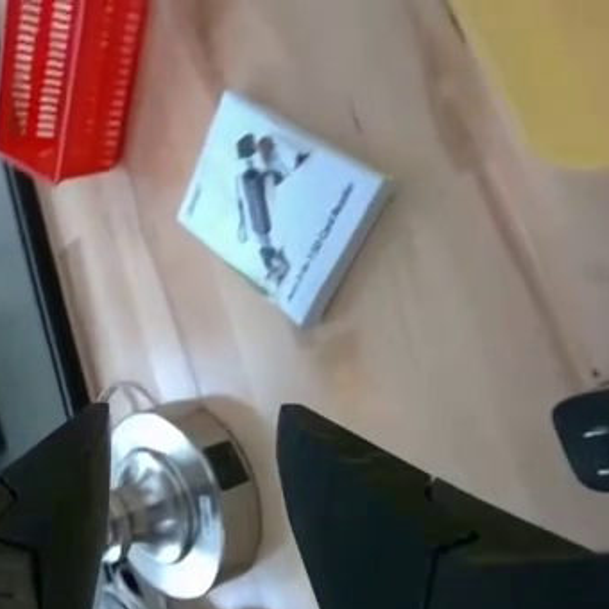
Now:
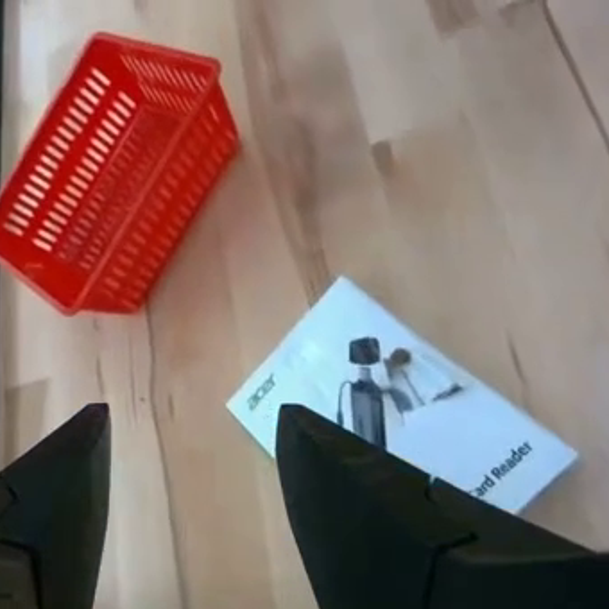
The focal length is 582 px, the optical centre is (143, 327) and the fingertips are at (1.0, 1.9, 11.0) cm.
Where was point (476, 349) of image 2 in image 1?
[327, 118]
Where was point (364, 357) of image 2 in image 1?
[247, 151]
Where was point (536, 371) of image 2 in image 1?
[367, 122]
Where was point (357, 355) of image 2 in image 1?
[243, 151]
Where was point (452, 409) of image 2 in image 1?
[303, 174]
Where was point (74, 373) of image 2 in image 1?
[92, 227]
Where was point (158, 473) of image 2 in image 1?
[158, 284]
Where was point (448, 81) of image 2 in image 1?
out of view
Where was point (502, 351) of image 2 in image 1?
[346, 114]
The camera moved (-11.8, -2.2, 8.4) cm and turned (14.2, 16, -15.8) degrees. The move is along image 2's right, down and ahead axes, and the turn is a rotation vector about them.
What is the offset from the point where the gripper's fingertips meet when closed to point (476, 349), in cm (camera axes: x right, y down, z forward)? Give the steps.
Match in image 1: (327, 118)
Lens distortion: small
With the camera's turn undone = (327, 118) rotated by (-14.2, -16, 15.8) degrees = (181, 307)
Parallax in x = 181 − 476 = -295 px
Pixels from centre = 181 − 143 = 38 px
Depth = (focal length × move right − pixels from centre × move ahead) ÷ parallax = (582 × (-11.8) − 38 × 8.4) ÷ (-295) = (-6867.6 − 319.2) ÷ (-295) = -7186.8 ÷ (-295) = 24.4 cm
Right of the camera = (x − centre x) × depth ÷ focal length = (476 − 143) × 24.4 ÷ 582 = 14.0 cm
Down from the camera = (y − centre y) × depth ÷ focal length = (349 − 327) × 24.4 ÷ 582 = 0.9 cm
Offset = (right, down, depth) − fingertips = (14.0, 0.9, 24.4) − (1.0, 1.9, 11.0) = (13.0, -1.0, 13.4) cm
Between the fingers? no
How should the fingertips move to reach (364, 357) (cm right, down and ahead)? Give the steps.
Match in image 1: (247, 151)
Lens distortion: small
With the camera's turn undone = (247, 151) rotated by (-14.2, -16, 15.8) degrees = (106, 312)
Parallax in x = 106 − 364 = -258 px
Pixels from centre = 106 − 143 = -37 px
Depth = (focal length × move right − pixels from centre × move ahead) ÷ parallax = (582 × (-11.8) − (-37) × 8.4) ÷ (-258) = (-6867.6 − (-310.8)) ÷ (-258) = -6556.8 ÷ (-258) = 25.4 cm
Right of the camera = (x − centre x) × depth ÷ focal length = (364 − 143) × 25.4 ÷ 582 = 9.6 cm
Down from the camera = (y − centre y) × depth ÷ focal length = (357 − 327) × 25.4 ÷ 582 = 1.3 cm
Offset = (right, down, depth) − fingertips = (9.6, 1.3, 25.4) − (1.0, 1.9, 11.0) = (8.6, -0.6, 14.4) cm
Between the fingers? no
